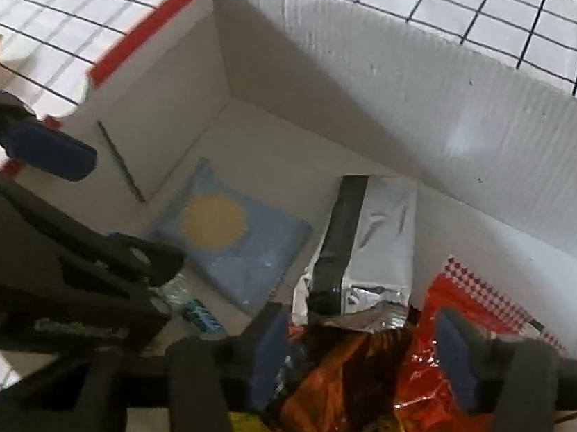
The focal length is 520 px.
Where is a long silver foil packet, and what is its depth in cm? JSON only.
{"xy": [357, 285], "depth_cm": 21.6}
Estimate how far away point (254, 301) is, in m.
0.27
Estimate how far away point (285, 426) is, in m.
0.20
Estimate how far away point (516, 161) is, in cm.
26.1
